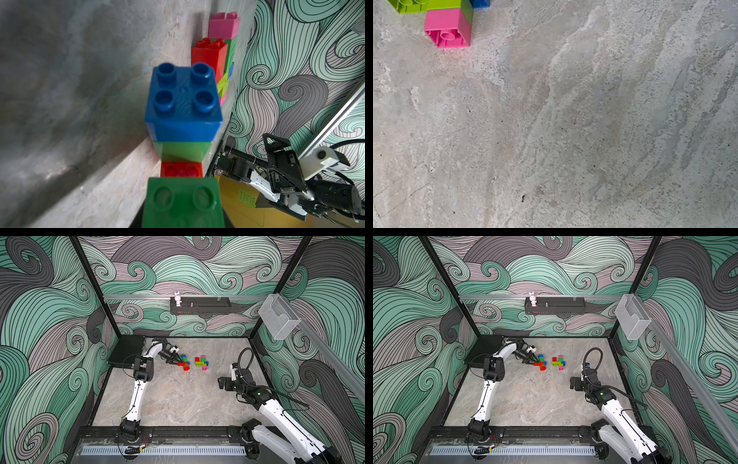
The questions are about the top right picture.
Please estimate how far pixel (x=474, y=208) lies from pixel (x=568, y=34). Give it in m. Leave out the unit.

0.163

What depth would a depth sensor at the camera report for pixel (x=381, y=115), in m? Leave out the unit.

0.267

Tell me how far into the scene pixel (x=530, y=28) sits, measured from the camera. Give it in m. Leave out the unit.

0.290

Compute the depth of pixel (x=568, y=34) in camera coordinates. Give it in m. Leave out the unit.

0.287

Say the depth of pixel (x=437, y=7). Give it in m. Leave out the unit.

0.263

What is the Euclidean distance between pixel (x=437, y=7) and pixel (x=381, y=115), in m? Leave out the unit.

0.107

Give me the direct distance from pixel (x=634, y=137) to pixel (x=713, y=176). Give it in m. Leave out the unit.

0.058

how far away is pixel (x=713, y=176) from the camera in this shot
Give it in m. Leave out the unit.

0.254

